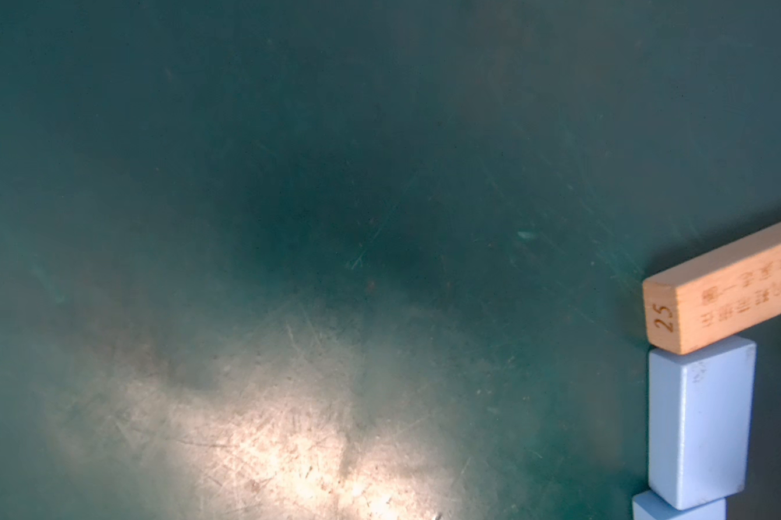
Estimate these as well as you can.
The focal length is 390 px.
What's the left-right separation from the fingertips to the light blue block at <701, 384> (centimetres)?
Right 12.4 cm
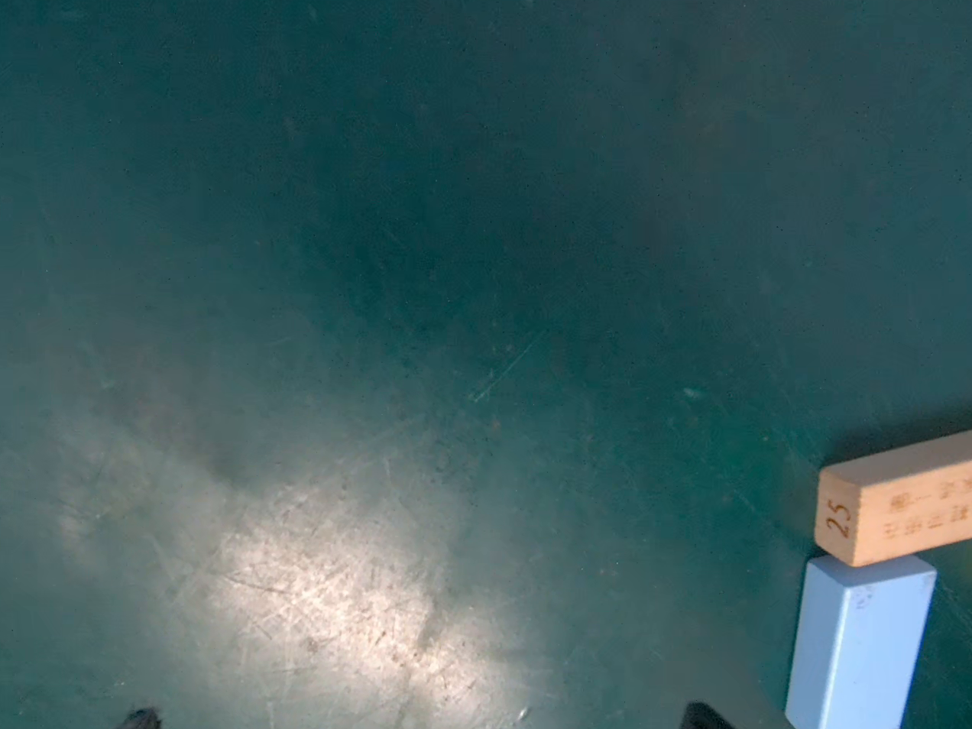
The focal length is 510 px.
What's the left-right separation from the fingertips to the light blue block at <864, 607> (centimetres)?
Right 12.8 cm
